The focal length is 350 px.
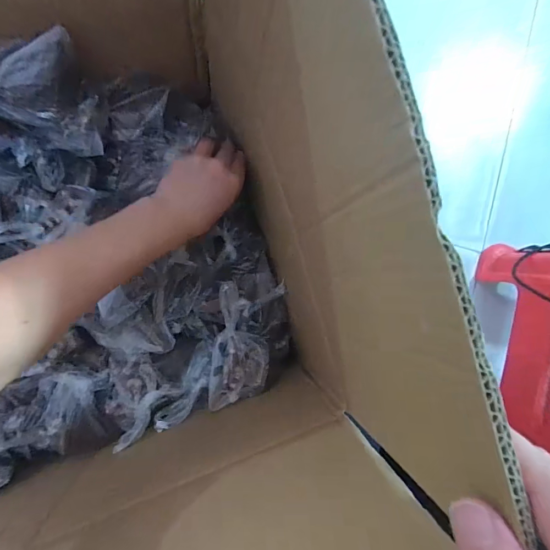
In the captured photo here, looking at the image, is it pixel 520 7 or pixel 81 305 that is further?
pixel 520 7

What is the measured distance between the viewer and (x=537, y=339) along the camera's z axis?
0.498 metres

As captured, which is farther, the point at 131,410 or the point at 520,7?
the point at 520,7

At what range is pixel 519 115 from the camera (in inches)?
29.73

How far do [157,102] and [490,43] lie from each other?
0.776 metres

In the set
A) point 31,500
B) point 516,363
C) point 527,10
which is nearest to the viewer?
point 31,500

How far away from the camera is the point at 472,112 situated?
852 mm

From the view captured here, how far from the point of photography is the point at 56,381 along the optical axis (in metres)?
0.393

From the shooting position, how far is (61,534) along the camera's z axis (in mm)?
280

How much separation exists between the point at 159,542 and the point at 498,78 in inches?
39.29

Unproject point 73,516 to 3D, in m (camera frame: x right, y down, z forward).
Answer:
(-0.172, 0.206, 0.301)

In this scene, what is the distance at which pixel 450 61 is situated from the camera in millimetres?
835

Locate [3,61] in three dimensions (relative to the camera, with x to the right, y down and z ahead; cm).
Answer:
(-22.9, -17.9, 29.7)

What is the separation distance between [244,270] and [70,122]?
0.779ft

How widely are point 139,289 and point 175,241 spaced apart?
0.303 ft

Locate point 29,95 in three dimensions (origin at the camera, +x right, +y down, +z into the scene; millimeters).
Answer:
(-220, -161, 317)

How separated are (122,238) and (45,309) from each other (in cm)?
7.5

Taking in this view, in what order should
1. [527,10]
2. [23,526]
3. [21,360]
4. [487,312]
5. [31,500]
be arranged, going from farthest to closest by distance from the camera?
[527,10] > [487,312] > [31,500] > [23,526] > [21,360]

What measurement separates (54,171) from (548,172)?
0.850m

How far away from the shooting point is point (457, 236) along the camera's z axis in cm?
65.0

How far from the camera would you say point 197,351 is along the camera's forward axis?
438mm

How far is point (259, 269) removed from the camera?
439 millimetres

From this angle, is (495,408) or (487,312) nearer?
(495,408)
